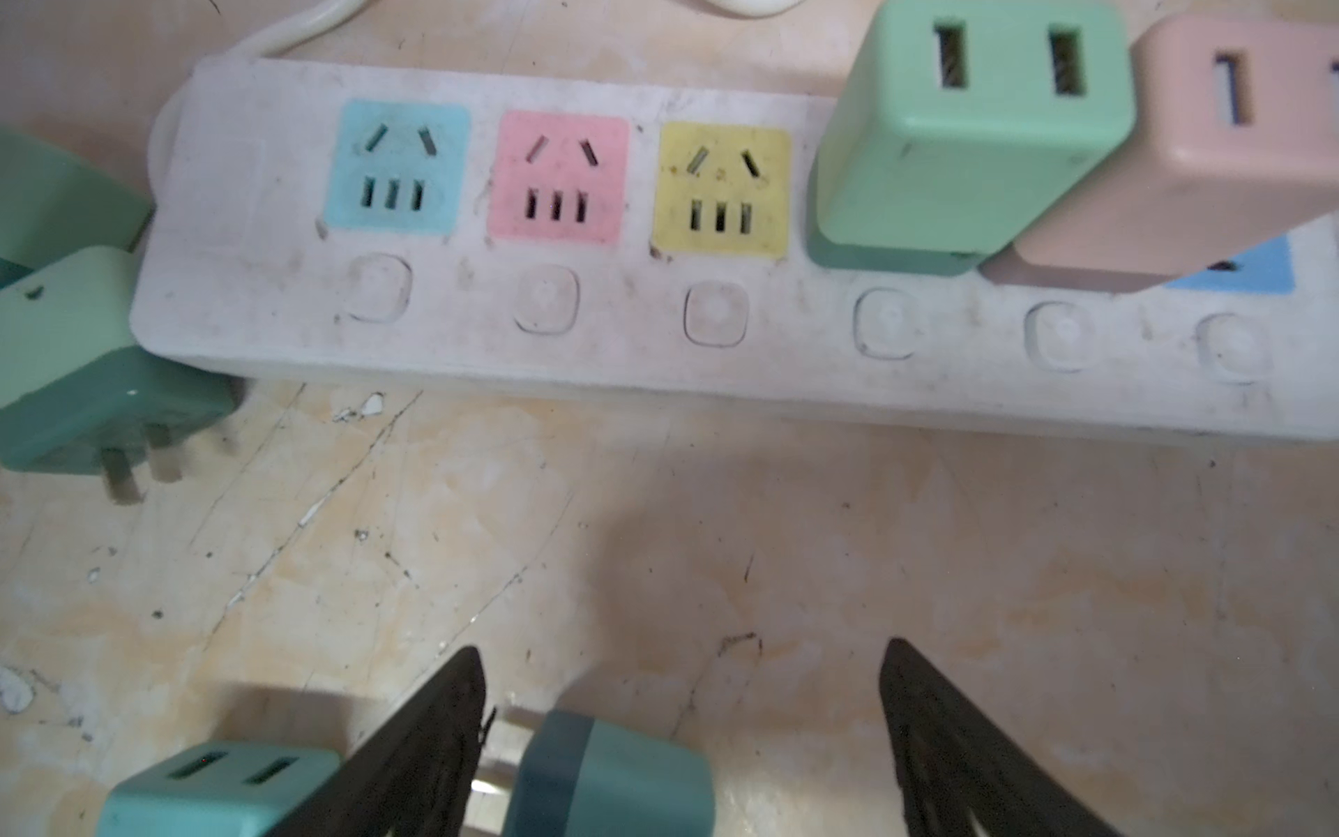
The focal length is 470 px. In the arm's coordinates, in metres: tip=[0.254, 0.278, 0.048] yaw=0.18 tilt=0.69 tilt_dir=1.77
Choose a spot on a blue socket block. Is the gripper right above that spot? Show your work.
Blue socket block: pixel (397, 169)
Spot straight below the gripper: (674, 631)
Error right in the picture: about -0.071 m
Error up in the picture: about 0.111 m
Picture right, in the arm's axes = (cos(yaw), sin(yaw)) = (cos(0.18), sin(0.18)) = (0.984, 0.179)
Picture up, in the arm's axes = (-sin(yaw), cos(yaw)) = (-0.179, 0.984)
Move = error right * picture right + error up * picture up = -0.071 * (0.984, 0.179) + 0.111 * (-0.179, 0.984) = (-0.090, 0.097) m
Target = tip + move = (0.254, 0.278) + (-0.090, 0.097) = (0.164, 0.375) m
Length of the move = sqrt((-0.090)^2 + 0.097^2) = 0.132 m
Lined up (within 0.02 m)? 0.132 >= 0.02, so no
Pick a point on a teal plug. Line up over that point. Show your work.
Teal plug: pixel (987, 97)
Spot straight below the gripper: (674, 631)
Error right in the picture: about 0.048 m
Error up in the picture: about 0.088 m
Picture right, in the arm's axes = (cos(yaw), sin(yaw)) = (cos(0.18), sin(0.18)) = (0.984, 0.179)
Picture up, in the arm's axes = (-sin(yaw), cos(yaw)) = (-0.179, 0.984)
Move = error right * picture right + error up * picture up = 0.048 * (0.984, 0.179) + 0.088 * (-0.179, 0.984) = (0.031, 0.095) m
Target = tip + move = (0.254, 0.278) + (0.031, 0.095) = (0.285, 0.373) m
Length of the move = sqrt(0.031^2 + 0.095^2) = 0.100 m
Lined up already (within 0.02 m)? 0.100 >= 0.02, so no
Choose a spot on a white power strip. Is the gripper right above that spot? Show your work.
White power strip: pixel (272, 294)
Spot straight below the gripper: (674, 631)
Error right in the picture: about -0.099 m
Error up in the picture: about 0.079 m
Picture right, in the arm's axes = (cos(yaw), sin(yaw)) = (cos(0.18), sin(0.18)) = (0.984, 0.179)
Picture up, in the arm's axes = (-sin(yaw), cos(yaw)) = (-0.179, 0.984)
Move = error right * picture right + error up * picture up = -0.099 * (0.984, 0.179) + 0.079 * (-0.179, 0.984) = (-0.112, 0.060) m
Target = tip + move = (0.254, 0.278) + (-0.112, 0.060) = (0.142, 0.338) m
Length of the move = sqrt((-0.112)^2 + 0.060^2) = 0.127 m
Lined up (within 0.02 m)? 0.127 >= 0.02, so no
